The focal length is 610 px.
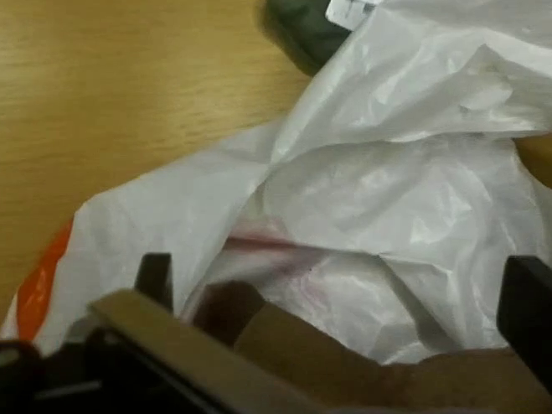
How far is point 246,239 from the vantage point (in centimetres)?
23.7

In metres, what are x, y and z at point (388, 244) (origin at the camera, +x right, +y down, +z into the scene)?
(0.045, 0.015, 0.253)

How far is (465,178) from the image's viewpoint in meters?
0.272

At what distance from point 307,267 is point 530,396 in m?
0.090

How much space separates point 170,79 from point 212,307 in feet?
0.357

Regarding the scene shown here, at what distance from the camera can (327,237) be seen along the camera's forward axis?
9.76 inches

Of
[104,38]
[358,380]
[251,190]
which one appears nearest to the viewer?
[358,380]

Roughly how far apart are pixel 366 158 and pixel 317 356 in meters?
0.092

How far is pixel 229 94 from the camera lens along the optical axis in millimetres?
278

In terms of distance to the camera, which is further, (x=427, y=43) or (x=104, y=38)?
(x=104, y=38)

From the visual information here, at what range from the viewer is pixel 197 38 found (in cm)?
28.2

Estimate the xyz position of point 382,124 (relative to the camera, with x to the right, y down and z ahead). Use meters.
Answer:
(0.042, -0.033, 0.248)

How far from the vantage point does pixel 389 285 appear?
25.5 cm

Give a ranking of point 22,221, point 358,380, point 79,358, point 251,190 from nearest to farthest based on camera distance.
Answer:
point 79,358, point 358,380, point 251,190, point 22,221

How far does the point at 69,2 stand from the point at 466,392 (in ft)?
0.754

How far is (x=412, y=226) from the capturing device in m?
0.258

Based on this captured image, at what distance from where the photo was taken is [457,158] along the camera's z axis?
10.76 inches

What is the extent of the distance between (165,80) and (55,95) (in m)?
0.049

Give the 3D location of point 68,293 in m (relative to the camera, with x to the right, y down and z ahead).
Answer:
(-0.074, 0.031, 0.215)

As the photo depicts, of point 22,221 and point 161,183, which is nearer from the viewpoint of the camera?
point 161,183

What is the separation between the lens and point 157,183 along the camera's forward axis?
222 mm

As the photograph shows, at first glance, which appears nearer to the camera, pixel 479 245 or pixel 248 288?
pixel 248 288

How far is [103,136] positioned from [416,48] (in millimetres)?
135
